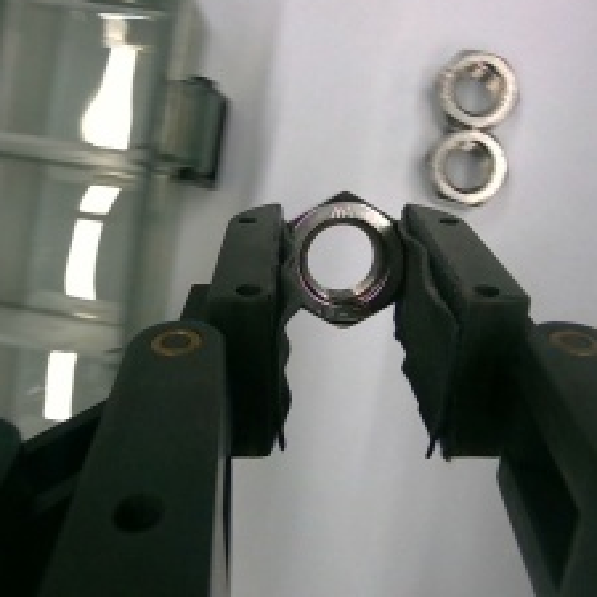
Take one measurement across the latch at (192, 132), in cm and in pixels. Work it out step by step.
True size ≈ 2.6 cm
Edge pixels: (187, 182), (199, 79)
Apparent size = √((199 − 187)² + (182 − 79)²) = 104 px
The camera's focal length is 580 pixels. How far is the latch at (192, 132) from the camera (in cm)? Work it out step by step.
Distance = focal length × true size / apparent size = 580 × 2.6 / 104 = 14.5 cm
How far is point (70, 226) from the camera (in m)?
0.176
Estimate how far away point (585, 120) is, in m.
0.167
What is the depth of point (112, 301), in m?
0.176
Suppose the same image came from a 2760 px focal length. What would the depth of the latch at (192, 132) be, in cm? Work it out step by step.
Distance = focal length × true size / apparent size = 2760 × 2.6 / 104 = 69.0 cm
